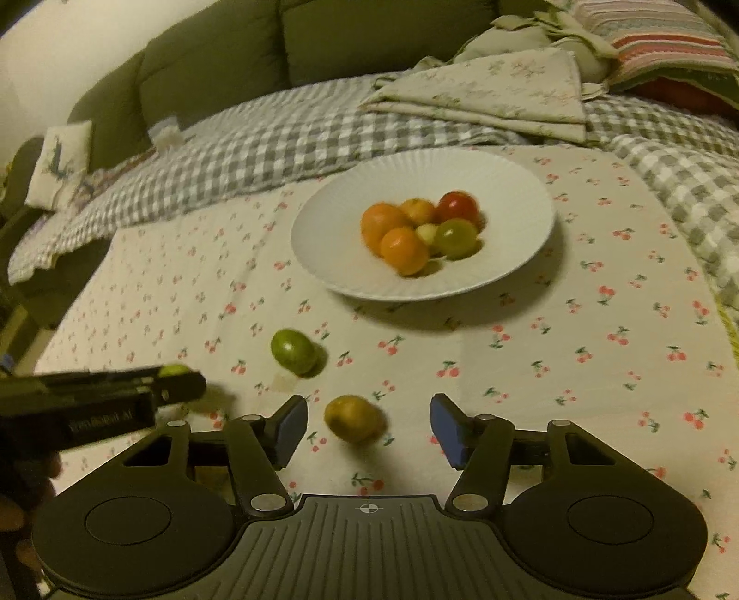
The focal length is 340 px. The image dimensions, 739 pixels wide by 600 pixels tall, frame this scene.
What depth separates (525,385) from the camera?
0.183 m

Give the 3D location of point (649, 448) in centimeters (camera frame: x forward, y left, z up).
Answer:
(13.0, -14.9, -6.9)

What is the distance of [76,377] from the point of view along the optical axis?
6.47 inches

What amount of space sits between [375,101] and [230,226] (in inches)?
10.05

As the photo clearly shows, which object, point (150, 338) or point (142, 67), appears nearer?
point (150, 338)

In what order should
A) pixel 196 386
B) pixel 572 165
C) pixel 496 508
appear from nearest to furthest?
pixel 496 508
pixel 196 386
pixel 572 165

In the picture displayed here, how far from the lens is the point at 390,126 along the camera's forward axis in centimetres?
39.1

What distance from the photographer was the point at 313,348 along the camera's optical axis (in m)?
0.225

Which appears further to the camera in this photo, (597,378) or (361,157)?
(361,157)

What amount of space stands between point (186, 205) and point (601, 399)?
0.565 m

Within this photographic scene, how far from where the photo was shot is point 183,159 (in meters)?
0.485

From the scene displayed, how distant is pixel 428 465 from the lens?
168 mm

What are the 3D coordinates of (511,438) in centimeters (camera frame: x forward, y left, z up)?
(8.2, -3.7, -3.1)

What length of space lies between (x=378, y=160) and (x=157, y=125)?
59.9 centimetres

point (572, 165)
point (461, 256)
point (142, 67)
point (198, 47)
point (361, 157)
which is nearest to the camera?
point (461, 256)

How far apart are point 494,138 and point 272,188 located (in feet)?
0.951

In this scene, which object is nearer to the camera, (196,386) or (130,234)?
(196,386)

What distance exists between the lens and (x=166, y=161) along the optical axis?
529 millimetres

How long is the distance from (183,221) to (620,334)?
0.557m

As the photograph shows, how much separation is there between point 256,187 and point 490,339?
0.375 metres

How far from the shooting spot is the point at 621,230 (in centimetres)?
22.0

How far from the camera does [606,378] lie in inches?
6.52

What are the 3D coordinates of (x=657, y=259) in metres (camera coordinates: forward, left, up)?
(0.191, -0.218, 0.046)
